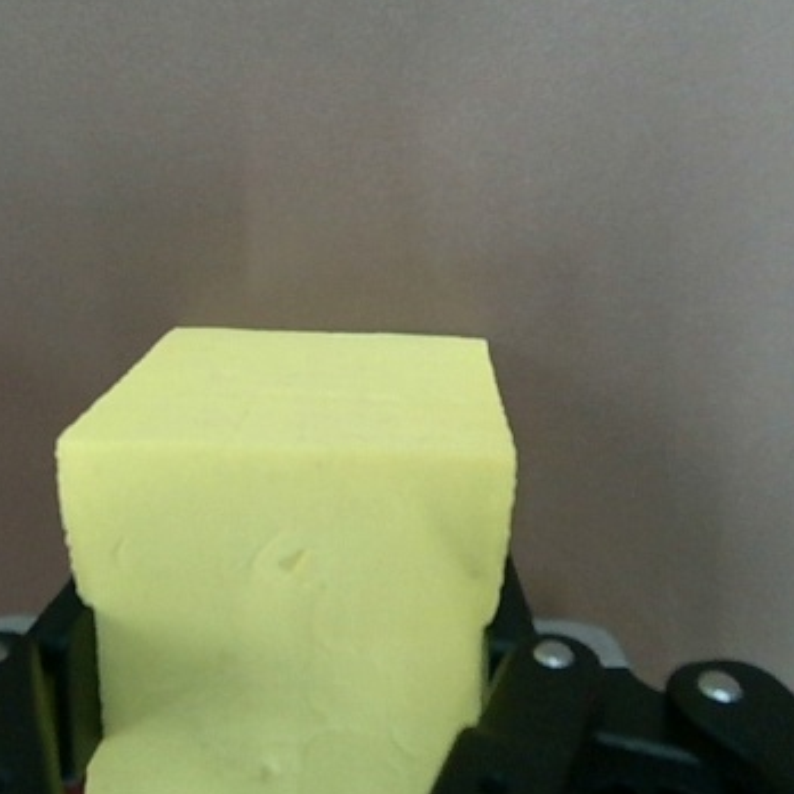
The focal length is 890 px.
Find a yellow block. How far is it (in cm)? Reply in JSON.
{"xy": [288, 500], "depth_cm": 11.8}
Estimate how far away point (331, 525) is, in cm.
11.8
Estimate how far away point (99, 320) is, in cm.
17.7
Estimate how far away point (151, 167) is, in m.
0.171
